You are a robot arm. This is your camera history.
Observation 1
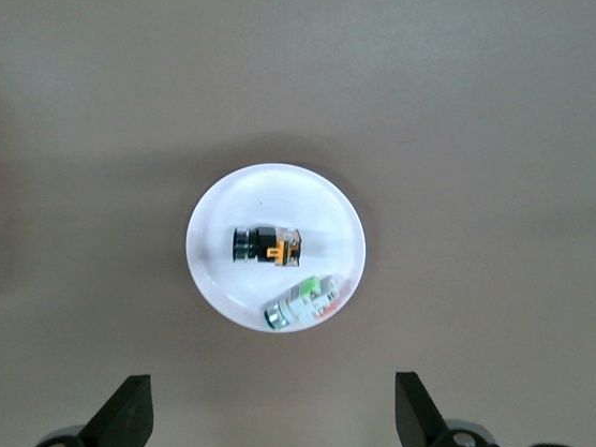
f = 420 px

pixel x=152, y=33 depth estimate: 38.7 cm
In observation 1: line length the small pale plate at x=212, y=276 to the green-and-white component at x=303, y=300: 10.4 cm
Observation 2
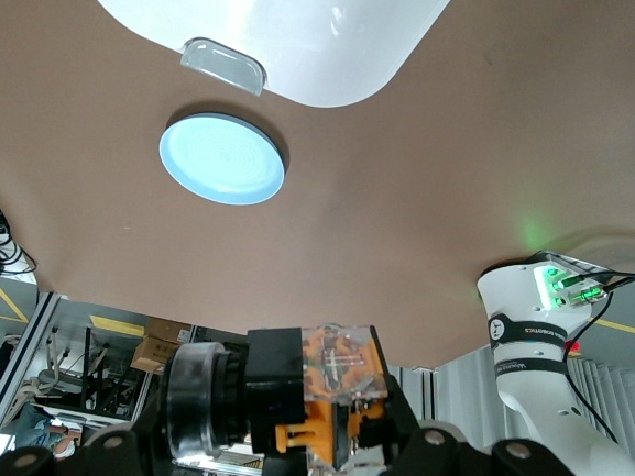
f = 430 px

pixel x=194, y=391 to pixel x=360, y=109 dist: 47.5 cm
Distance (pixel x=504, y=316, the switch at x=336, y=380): 72.1 cm
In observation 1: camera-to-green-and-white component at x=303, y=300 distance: 42.2 cm
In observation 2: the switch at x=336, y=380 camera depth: 12.3 cm
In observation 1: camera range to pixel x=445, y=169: 41.2 cm
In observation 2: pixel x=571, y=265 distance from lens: 77.0 cm
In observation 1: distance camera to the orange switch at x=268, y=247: 40.3 cm
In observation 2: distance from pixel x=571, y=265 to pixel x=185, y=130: 69.7 cm
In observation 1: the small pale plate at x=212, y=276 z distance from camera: 44.8 cm
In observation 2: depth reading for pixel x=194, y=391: 12.1 cm
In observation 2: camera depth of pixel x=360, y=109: 53.9 cm
